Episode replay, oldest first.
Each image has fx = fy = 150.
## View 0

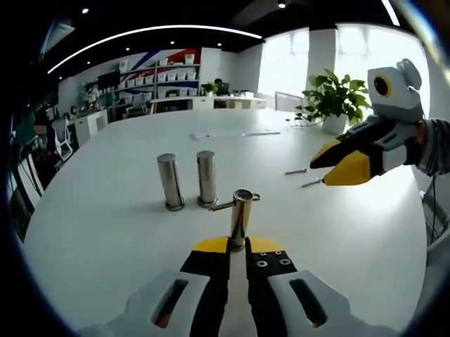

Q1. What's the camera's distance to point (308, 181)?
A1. 24.4 centimetres.

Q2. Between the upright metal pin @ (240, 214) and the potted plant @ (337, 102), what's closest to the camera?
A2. The upright metal pin.

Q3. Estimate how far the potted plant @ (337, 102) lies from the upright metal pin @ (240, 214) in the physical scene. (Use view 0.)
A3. 76.5 centimetres.

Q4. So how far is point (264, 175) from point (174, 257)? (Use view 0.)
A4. 19.1 centimetres.

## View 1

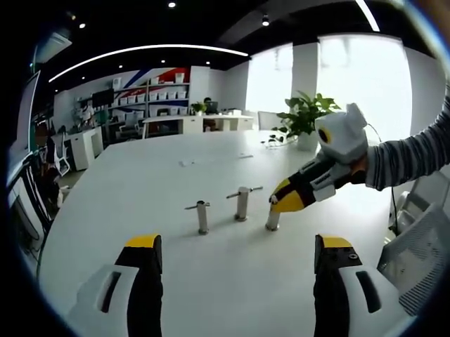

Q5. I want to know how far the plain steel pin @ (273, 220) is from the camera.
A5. 24.5 centimetres.

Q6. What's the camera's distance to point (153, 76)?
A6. 395.8 centimetres.

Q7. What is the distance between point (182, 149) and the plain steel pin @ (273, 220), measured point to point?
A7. 58.2 centimetres.

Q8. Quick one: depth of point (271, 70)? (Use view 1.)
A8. 308.7 centimetres.

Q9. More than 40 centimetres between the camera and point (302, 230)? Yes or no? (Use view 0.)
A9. No.

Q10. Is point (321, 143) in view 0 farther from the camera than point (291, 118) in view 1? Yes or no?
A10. No.

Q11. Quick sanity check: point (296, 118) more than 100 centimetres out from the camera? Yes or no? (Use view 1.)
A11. No.

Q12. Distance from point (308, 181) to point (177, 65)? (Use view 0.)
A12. 534.4 centimetres.

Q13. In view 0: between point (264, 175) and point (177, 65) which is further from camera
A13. Point (177, 65).

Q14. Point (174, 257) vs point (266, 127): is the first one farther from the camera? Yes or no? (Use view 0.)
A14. No.

